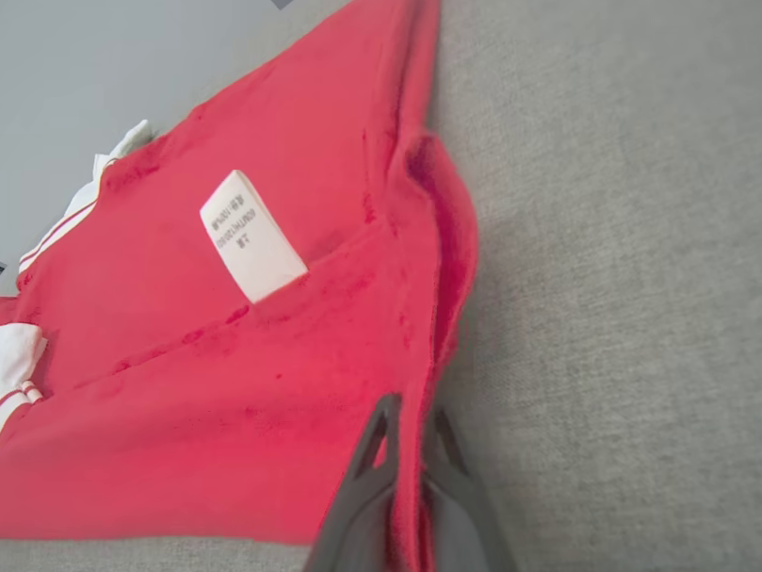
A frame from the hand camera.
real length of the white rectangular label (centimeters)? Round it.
3

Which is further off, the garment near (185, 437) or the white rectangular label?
garment

